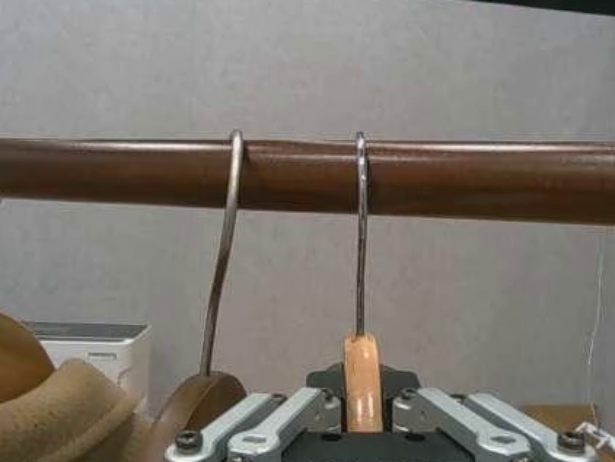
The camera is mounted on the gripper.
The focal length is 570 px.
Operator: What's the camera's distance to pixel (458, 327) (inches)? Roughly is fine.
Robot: 40 in
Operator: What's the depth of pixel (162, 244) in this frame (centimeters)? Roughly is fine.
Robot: 97 cm
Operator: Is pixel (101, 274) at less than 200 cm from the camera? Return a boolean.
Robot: True
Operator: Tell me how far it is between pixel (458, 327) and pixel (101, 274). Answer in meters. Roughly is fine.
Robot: 0.62 m
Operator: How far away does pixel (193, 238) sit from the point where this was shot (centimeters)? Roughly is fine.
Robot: 97 cm
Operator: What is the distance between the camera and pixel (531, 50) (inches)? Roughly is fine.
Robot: 40 in
